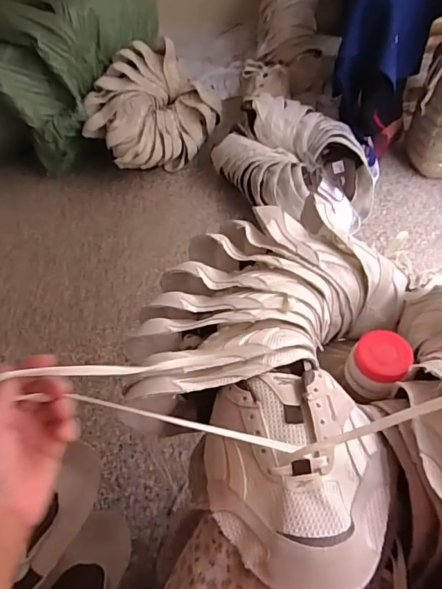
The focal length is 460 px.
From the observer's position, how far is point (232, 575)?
13.54 inches

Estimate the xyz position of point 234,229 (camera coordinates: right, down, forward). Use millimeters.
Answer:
(18, -88, 634)

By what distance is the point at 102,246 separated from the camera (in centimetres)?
119.0

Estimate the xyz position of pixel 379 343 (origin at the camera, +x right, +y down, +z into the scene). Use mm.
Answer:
(167, 52, 489)

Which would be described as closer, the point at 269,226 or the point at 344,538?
the point at 344,538

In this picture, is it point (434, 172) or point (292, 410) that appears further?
point (434, 172)

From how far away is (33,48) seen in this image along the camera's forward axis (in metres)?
1.188

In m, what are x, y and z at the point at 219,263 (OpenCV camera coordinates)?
(-0.002, -0.042, 0.647)

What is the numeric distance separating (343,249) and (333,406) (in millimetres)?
251

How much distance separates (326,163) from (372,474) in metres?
0.975

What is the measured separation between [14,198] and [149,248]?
1.560ft

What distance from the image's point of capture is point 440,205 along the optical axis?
48.86 inches

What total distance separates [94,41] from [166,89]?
22.5cm

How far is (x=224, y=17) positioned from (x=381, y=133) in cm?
94.6

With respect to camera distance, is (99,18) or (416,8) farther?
(99,18)

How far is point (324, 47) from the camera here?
1.695m

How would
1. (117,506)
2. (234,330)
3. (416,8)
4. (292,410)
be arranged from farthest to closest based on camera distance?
(416,8) → (117,506) → (234,330) → (292,410)

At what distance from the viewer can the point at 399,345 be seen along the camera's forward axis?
1.597 feet

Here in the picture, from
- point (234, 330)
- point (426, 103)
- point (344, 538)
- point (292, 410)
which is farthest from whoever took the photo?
point (426, 103)

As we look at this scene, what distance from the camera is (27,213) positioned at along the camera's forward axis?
51.18 inches

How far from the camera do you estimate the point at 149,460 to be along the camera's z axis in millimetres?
838

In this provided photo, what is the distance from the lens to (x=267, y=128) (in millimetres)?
1218

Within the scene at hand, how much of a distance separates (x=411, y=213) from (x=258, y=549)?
1.080 meters
